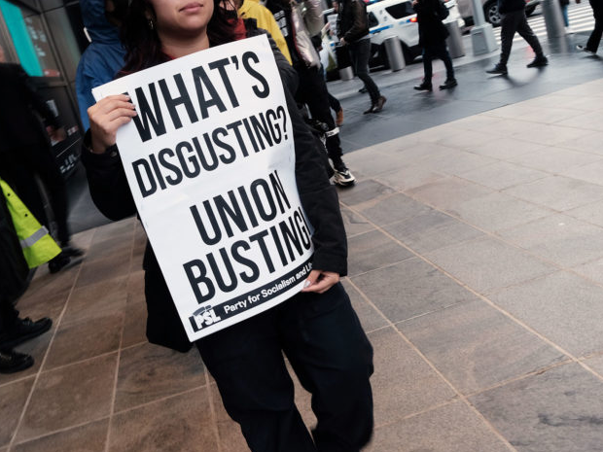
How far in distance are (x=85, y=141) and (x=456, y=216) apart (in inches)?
130

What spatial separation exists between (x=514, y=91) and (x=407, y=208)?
438 centimetres

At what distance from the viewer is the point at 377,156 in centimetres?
717

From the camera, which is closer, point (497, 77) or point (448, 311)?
point (448, 311)

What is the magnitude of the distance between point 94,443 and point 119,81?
1915 mm

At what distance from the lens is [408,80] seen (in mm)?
12776

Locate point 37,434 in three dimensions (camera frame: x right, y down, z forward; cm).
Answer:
(-125, 99, 320)

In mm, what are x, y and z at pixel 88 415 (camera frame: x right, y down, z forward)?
(-1031, 914, 3261)

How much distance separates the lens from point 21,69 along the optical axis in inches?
229

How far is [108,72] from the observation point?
8.48ft

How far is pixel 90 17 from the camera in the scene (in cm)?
267

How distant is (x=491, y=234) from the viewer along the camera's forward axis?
163 inches

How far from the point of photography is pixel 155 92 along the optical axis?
1719mm

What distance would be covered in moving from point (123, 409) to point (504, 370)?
1.75 m

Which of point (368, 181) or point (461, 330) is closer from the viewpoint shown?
point (461, 330)

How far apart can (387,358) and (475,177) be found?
275 centimetres

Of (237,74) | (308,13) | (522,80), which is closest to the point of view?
(237,74)

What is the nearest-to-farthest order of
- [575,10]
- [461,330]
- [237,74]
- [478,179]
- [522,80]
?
[237,74] → [461,330] → [478,179] → [522,80] → [575,10]

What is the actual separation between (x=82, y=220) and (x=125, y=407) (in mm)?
5306

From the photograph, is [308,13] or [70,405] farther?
[308,13]

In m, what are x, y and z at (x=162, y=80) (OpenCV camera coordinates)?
(-0.36, -0.38, 1.72)

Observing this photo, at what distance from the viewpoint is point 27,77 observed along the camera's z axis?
591cm

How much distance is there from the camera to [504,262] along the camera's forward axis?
3.71m
